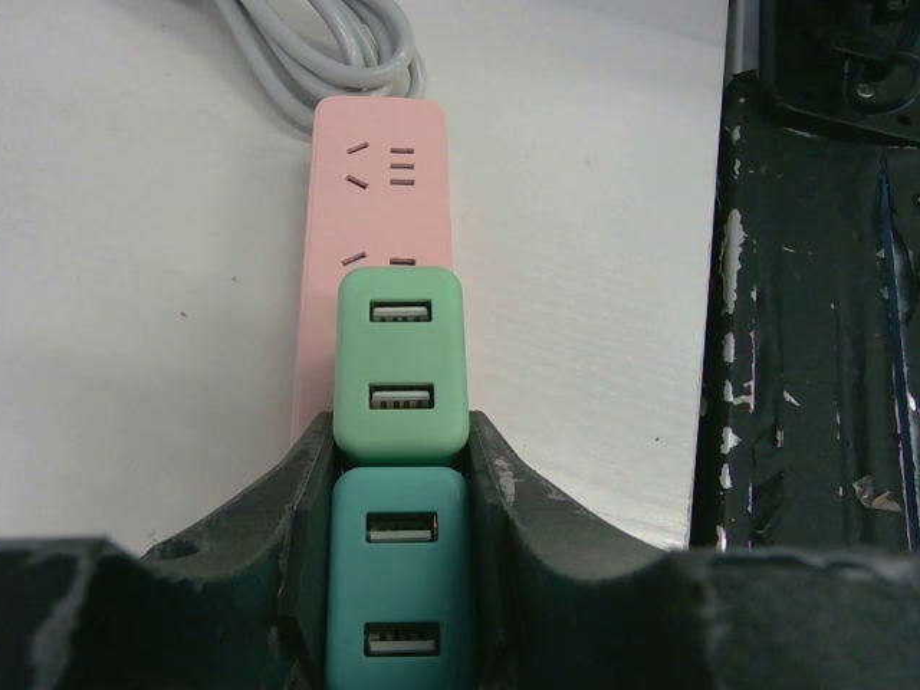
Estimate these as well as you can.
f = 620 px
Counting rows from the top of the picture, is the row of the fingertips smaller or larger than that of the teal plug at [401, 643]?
smaller
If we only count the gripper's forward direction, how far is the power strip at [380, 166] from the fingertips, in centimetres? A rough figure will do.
9 cm
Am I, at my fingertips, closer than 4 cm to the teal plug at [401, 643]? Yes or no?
no
